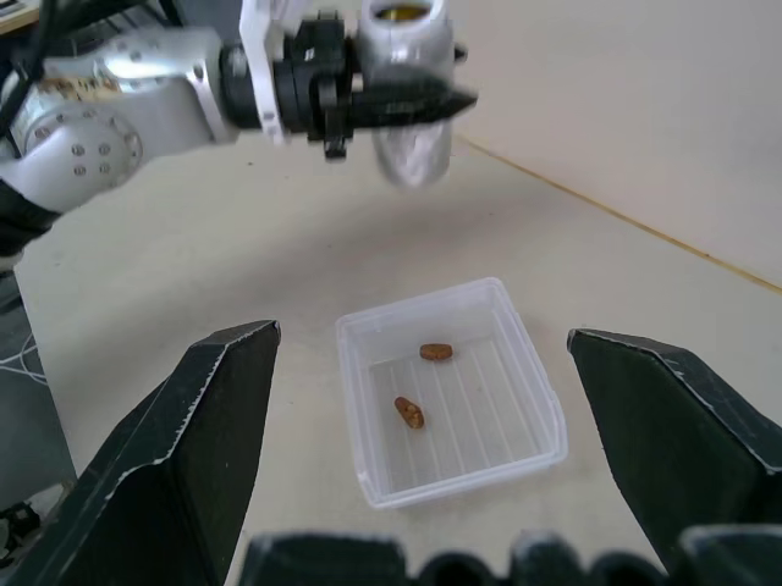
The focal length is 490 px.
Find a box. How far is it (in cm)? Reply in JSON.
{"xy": [493, 430], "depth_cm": 26.7}
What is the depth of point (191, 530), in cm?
6.3
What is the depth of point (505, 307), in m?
0.271
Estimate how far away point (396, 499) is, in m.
0.241
